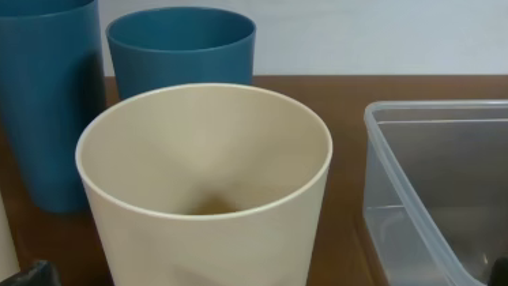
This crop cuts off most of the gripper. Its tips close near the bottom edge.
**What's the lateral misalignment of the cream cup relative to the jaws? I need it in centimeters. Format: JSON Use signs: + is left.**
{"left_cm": 2.2}

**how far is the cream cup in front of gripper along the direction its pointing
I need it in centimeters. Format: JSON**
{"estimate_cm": 3.6}

